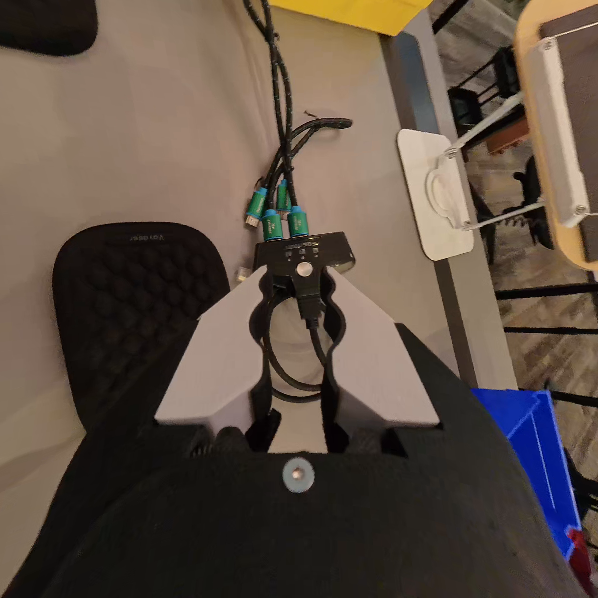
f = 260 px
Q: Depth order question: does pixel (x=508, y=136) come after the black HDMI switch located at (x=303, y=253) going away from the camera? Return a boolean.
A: true
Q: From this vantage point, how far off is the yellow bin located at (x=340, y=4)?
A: about 0.348 m
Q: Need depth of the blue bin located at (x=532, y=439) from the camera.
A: about 0.409 m
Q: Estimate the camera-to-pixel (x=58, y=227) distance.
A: about 0.201 m
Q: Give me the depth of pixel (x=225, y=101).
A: about 0.280 m
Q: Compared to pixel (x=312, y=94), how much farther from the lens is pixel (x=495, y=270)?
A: about 1.765 m
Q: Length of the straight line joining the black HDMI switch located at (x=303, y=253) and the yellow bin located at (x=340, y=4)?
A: about 0.373 m
